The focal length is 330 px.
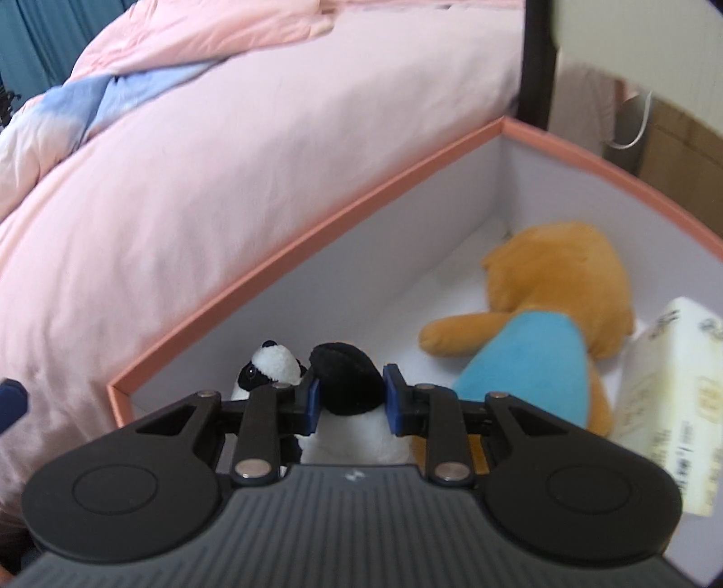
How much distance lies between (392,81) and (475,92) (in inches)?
2.88

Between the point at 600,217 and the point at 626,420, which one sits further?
the point at 600,217

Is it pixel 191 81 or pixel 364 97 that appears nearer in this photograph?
pixel 364 97

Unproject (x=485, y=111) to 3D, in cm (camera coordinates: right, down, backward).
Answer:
(10.4, -14.2, -22.1)

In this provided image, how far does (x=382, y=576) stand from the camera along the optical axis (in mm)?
32

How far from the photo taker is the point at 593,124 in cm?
38.7

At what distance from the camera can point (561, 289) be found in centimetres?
17.7

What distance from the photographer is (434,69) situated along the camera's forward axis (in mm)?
210

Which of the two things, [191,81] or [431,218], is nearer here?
[431,218]

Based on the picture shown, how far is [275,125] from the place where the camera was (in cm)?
17.4

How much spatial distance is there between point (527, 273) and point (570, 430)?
0.510ft

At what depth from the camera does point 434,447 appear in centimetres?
6.6

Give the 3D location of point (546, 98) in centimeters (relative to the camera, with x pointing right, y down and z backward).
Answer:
(16.4, -16.3, -21.5)

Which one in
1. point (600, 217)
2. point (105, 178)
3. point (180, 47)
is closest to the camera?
point (105, 178)

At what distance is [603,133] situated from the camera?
1.431ft

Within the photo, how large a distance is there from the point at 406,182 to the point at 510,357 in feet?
0.386

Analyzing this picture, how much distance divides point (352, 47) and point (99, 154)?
10.50 inches

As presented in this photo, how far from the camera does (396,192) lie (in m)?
0.194

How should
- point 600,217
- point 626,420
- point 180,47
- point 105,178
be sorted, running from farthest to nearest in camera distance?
point 180,47 → point 600,217 → point 105,178 → point 626,420

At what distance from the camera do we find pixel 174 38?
377mm

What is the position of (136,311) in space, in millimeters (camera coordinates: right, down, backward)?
(-105, 9, -141)

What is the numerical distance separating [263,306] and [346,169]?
0.287 feet

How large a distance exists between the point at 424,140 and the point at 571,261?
0.122 m
